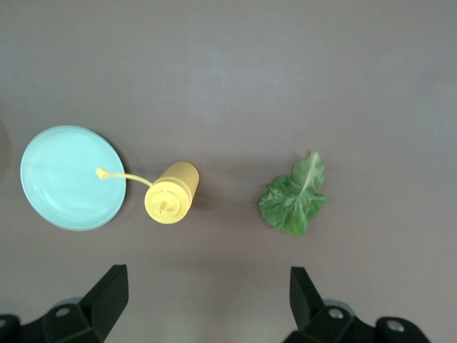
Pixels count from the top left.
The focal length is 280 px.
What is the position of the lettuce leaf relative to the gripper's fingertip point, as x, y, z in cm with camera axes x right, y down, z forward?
(12.7, -0.1, 36.6)

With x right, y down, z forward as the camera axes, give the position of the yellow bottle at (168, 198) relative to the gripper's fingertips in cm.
(-7.2, -2.5, 21.1)

